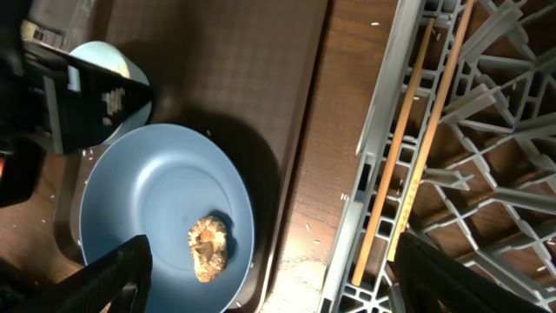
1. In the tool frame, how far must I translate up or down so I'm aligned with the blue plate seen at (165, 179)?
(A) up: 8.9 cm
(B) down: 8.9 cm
B
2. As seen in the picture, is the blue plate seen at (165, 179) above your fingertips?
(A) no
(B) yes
B
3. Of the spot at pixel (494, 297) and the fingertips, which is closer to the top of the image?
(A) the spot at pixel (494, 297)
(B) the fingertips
B
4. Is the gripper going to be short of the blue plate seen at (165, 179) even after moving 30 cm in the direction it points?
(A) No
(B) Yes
A
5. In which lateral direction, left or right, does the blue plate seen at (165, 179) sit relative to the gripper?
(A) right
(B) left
B
